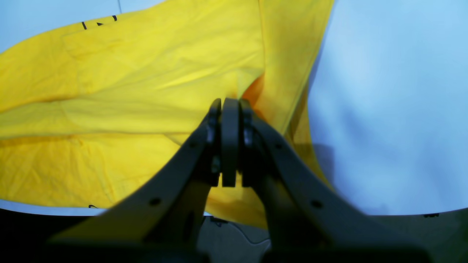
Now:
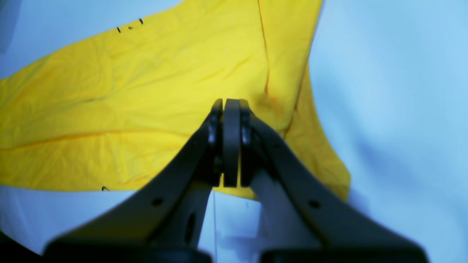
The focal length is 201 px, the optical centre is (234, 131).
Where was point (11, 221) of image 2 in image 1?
out of view
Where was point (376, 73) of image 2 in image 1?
out of view
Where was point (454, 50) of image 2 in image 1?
out of view
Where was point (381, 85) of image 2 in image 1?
out of view
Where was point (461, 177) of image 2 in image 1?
[357, 64]
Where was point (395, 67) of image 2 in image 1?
out of view
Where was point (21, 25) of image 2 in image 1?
out of view
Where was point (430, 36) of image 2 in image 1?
out of view
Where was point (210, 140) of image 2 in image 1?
on the gripper
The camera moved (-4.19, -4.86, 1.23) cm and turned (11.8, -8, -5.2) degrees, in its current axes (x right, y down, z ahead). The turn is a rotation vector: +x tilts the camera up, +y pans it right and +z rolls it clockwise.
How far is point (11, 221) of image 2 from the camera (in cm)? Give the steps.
Match in image 1: out of view, so can't triangulate
Depth by eye ~ 34.1 cm
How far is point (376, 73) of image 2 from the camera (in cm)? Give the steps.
Match in image 1: out of view, so can't triangulate
Depth by eye ~ 17.1 cm
